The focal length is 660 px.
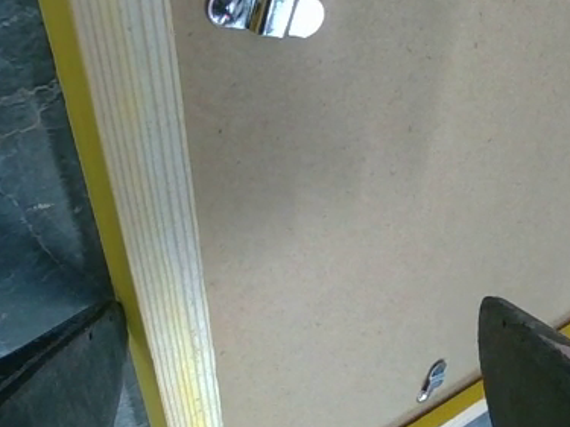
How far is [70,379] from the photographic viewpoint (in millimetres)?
112

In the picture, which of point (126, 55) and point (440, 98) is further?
point (440, 98)

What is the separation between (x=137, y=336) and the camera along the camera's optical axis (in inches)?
5.90

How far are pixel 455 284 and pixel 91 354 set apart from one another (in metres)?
0.148

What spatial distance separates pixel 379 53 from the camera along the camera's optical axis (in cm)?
14.8

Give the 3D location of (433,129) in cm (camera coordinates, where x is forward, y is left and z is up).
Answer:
(17.6, -4.0, 2.2)

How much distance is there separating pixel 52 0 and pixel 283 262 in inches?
3.55

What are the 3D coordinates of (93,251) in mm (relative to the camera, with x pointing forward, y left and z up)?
(143, 41, -8)

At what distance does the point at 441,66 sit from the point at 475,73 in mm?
14

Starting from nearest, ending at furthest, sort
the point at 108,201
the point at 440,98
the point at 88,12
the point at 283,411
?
the point at 88,12, the point at 108,201, the point at 440,98, the point at 283,411

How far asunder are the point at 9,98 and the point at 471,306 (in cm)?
19.1

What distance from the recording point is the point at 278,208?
0.523ft

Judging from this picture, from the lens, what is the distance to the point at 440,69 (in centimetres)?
16.3

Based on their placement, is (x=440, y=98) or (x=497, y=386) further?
(x=440, y=98)

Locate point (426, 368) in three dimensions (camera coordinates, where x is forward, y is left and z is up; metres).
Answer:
(0.260, -0.057, -0.062)

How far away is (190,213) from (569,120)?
140mm

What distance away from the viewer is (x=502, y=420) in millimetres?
125

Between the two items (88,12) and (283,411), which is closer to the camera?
(88,12)

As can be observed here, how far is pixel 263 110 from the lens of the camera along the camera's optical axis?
13.9 centimetres

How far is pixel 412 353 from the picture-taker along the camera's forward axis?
9.69 inches

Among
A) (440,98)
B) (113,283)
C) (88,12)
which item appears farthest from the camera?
(440,98)

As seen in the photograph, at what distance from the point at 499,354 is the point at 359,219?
0.204 feet

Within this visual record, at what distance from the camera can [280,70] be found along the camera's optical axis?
0.446ft
